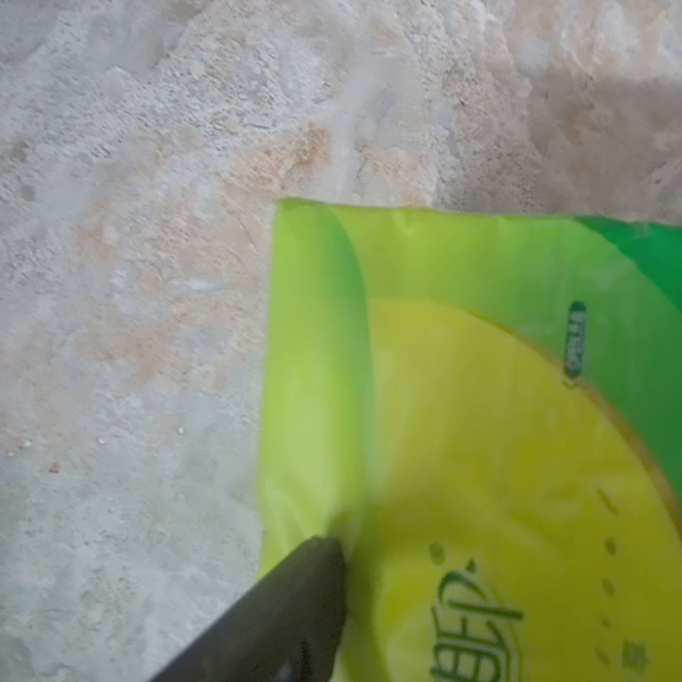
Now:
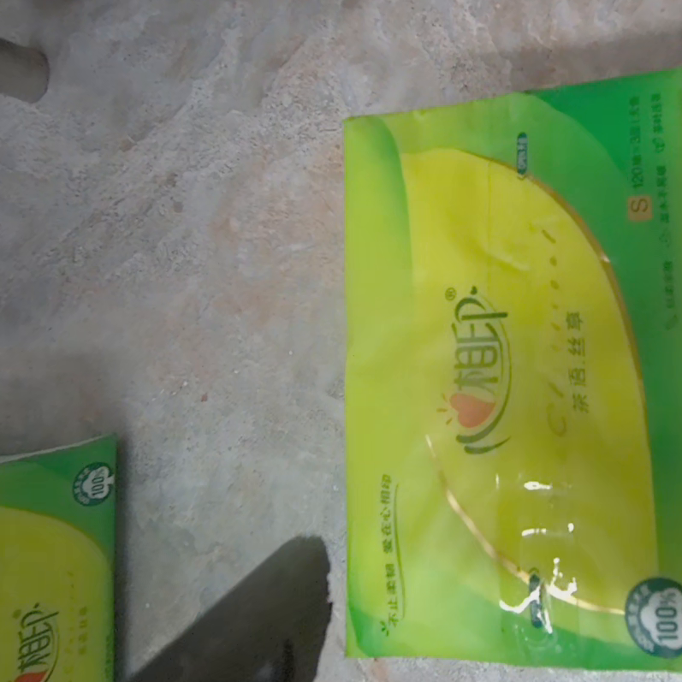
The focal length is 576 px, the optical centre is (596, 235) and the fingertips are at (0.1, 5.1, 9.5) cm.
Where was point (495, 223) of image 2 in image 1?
[519, 456]
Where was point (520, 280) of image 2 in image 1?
[551, 564]
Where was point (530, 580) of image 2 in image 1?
out of view
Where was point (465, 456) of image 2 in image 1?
out of view
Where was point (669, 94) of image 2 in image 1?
out of view
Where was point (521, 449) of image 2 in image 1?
out of view
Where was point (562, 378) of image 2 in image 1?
out of view
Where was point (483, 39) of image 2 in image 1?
[493, 40]
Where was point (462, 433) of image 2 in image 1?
out of view
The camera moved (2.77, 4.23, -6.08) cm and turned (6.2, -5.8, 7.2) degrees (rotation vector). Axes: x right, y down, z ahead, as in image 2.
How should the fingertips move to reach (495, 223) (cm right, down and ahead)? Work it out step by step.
Same point in image 1: (519, 456)
Lens distortion: small
With the camera's turn undone = (519, 456) rotated by (-6.2, 5.8, -7.2) degrees = (609, 534)
Parallax in y = 534 - 223 = 311 px
Pixels from centre = 534 - 235 = 299 px
Depth = (focal length · move down - pixels from centre · move ahead) / parallax = (576 · 4.23 - 299 · (-6.08)) / 311 = (2436.48 - (-1817.92)) / 311 = 4254.4 / 311 = 13.7 cm
Right of the camera = (x - centre x) · depth / focal length = (495 - 596) · 13.7 / 576 = -2.4 cm
Down from the camera = (y - centre y) · depth / focal length = (223 - 235) · 13.7 / 576 = -0.3 cm
From the fingertips = (right, down, depth) - fingertips = (-2.4, -0.3, 13.7) - (0.1, 5.1, 9.5) = (-2.5, -5.4, 4.2) cm
Between the fingers? no
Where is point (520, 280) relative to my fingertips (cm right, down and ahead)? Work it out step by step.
Same point in image 1: (551, 564)
Lens distortion: small
With the camera's turn undone = (551, 564) rotated by (-6.2, 5.8, -7.2) degrees = (657, 652)
Parallax in y = 652 - 280 = 372 px
Pixels from centre = 652 - 235 = 417 px
Depth = (focal length · move down - pixels from centre · move ahead) / parallax = (576 · 4.23 - 417 · (-6.08)) / 372 = (2436.48 - (-2535.36)) / 372 = 4971.84 / 372 = 13.4 cm
Right of the camera = (x - centre x) · depth / focal length = (520 - 596) · 13.4 / 576 = -1.8 cm
Down from the camera = (y - centre y) · depth / focal length = (280 - 235) · 13.4 / 576 = 1.0 cm
From the fingertips = (right, down, depth) - fingertips = (-1.8, 1.0, 13.4) - (0.1, 5.1, 9.5) = (-1.9, -4.1, 3.9) cm
Between the fingers? no
